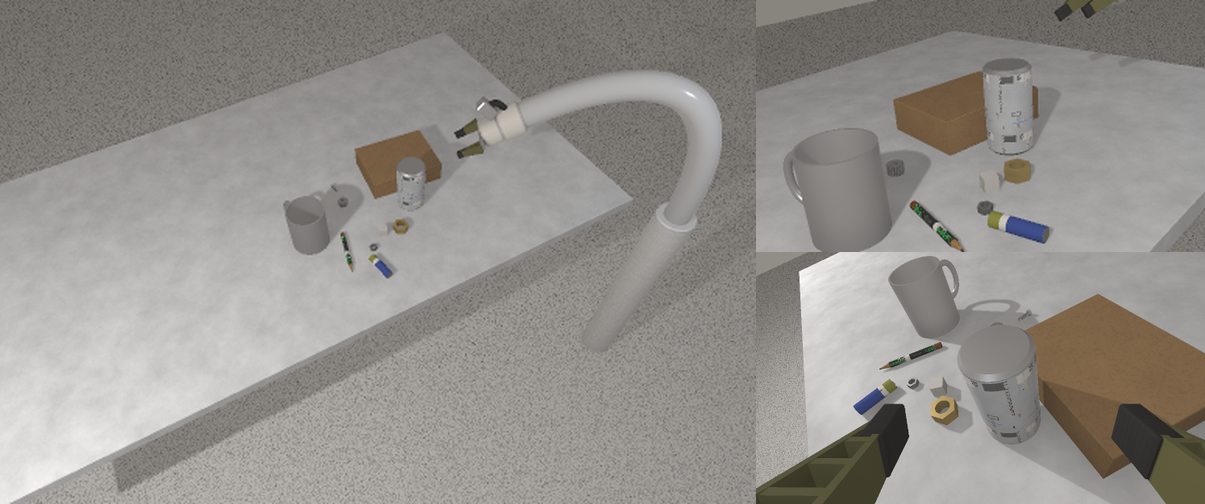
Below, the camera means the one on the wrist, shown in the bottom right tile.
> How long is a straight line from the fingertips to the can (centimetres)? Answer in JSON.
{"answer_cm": 8.8}
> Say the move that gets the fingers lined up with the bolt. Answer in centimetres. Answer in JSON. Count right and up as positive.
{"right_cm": 6.0, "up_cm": 0.2}
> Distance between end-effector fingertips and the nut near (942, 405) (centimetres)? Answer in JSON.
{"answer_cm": 23.5}
